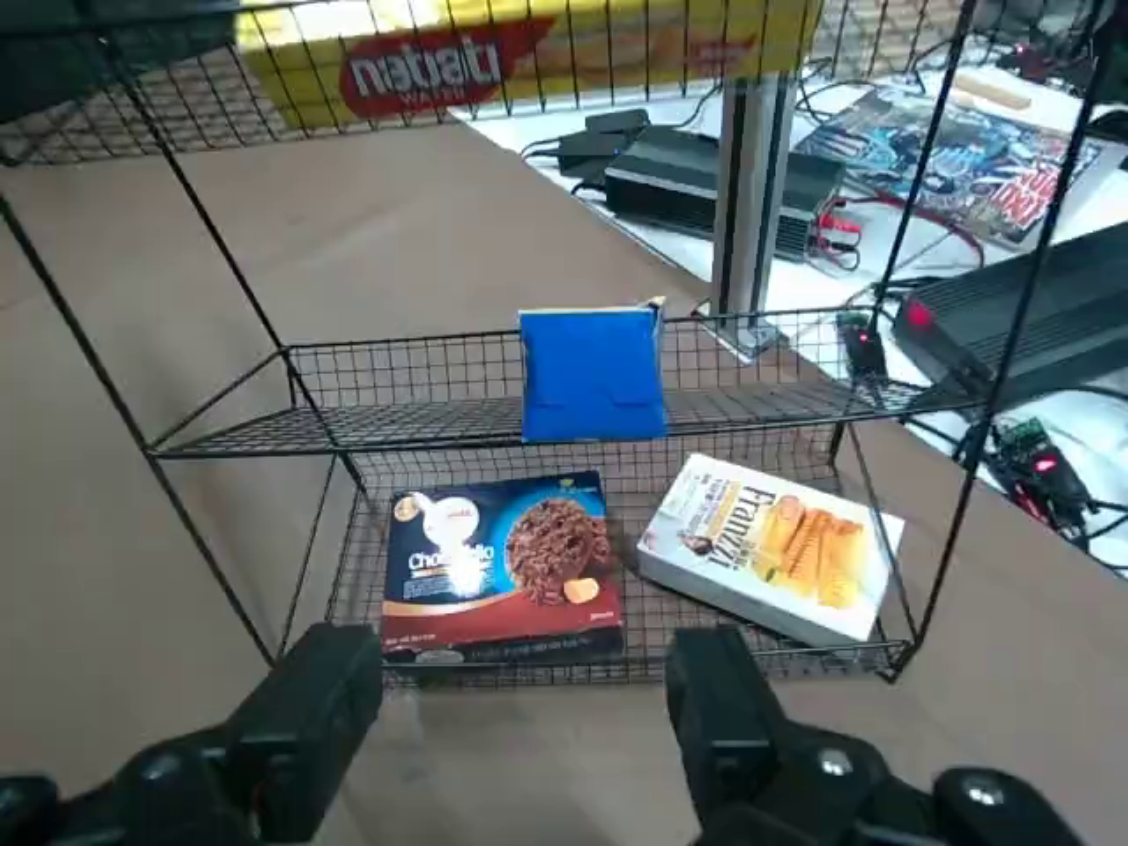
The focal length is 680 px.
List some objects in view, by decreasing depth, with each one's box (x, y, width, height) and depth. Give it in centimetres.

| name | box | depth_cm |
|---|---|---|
| black power supply | [603, 125, 241, 136] | 76.3 |
| black power supply | [892, 224, 236, 183] | 57.3 |
| metal post | [710, 74, 85, 275] | 49.1 |
| white food box | [636, 453, 256, 194] | 45.1 |
| blue pouch | [518, 305, 148, 137] | 27.4 |
| yellow snack box | [236, 0, 585, 129] | 23.2 |

